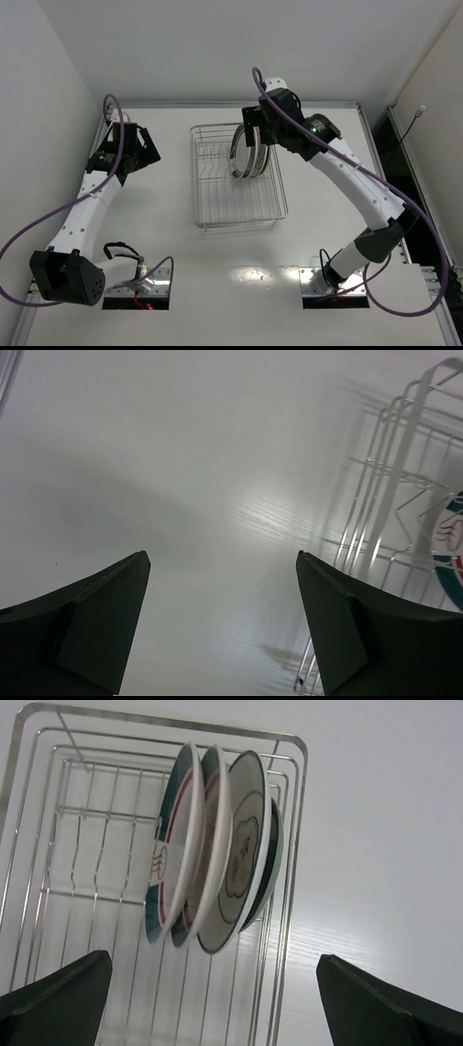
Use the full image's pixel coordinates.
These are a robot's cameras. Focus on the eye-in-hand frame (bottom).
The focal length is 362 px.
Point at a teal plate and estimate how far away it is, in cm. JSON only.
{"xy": [272, 867], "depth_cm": 31.7}
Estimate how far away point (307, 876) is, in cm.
46.9
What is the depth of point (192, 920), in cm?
29.6
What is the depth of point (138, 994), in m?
0.453
